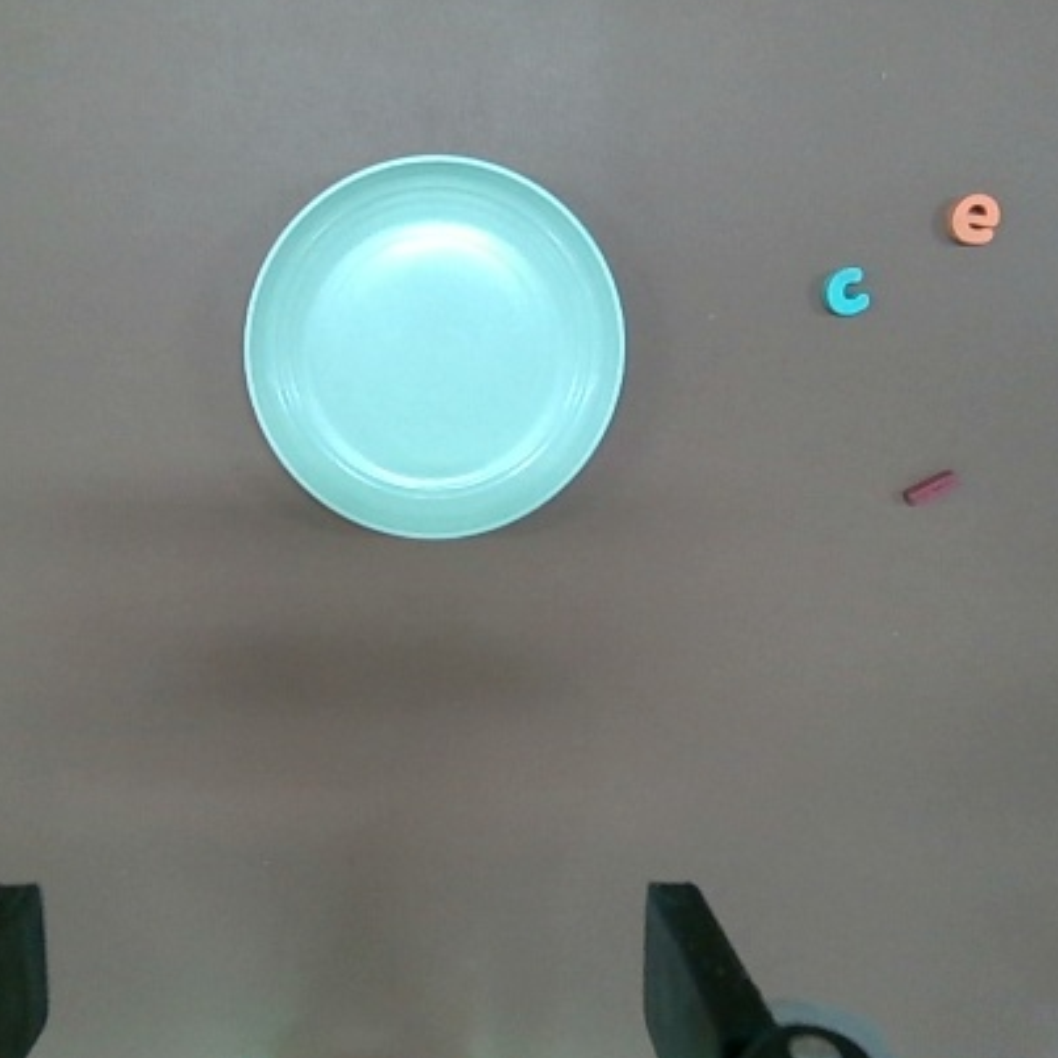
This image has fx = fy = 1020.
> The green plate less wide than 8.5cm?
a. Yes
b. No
b. No
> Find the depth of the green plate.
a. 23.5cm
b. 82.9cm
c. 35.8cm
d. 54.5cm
d. 54.5cm
